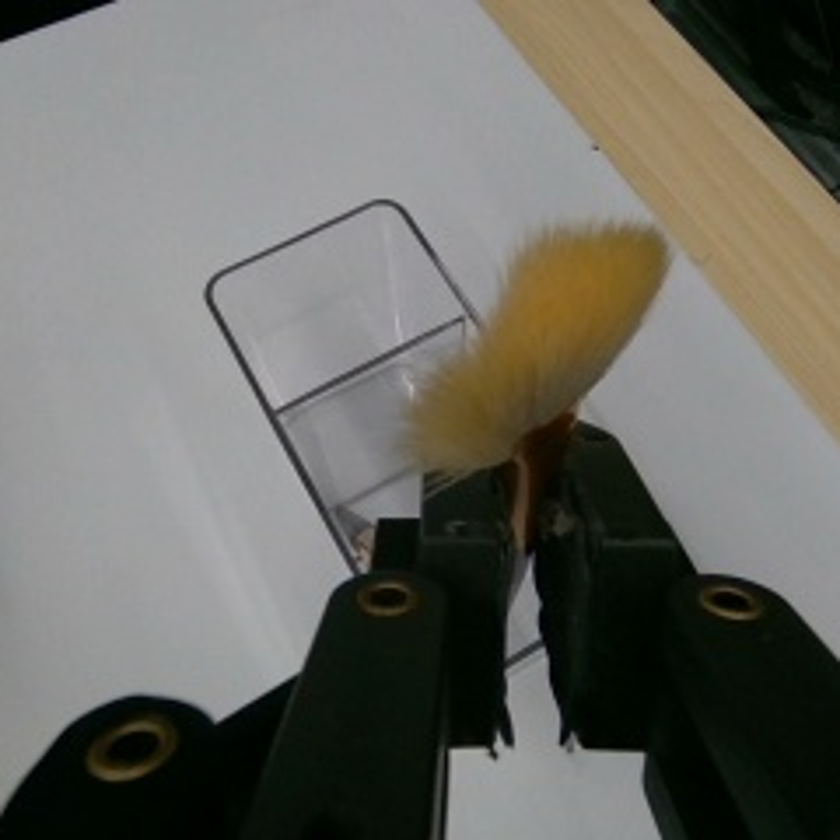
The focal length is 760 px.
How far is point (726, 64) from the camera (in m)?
1.413
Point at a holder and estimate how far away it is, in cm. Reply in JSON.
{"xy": [309, 306], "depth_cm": 23.6}
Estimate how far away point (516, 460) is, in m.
0.090
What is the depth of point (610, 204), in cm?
34.7
